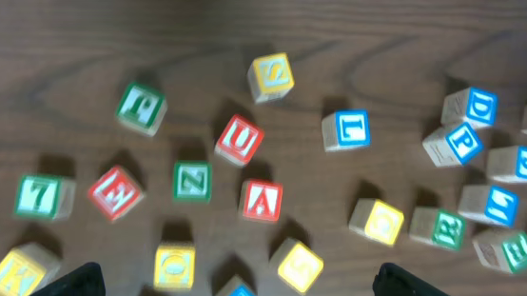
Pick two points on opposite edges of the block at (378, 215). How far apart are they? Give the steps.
Actual size ≈ 3.4 cm
Opposite edges: (369, 238), (384, 202)
Apparent size = √((384 - 369)² + (238 - 202)²) = 39 px
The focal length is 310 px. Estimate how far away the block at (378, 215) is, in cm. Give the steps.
Depth = focal length · actual size / apparent size = 310 · 3.4 / 39 = 27.0 cm
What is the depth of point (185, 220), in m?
0.273
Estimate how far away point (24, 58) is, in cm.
26.4
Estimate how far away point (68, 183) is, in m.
0.249
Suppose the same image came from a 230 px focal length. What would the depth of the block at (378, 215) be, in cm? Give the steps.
Depth = focal length · actual size / apparent size = 230 · 3.4 / 39 = 20.1 cm
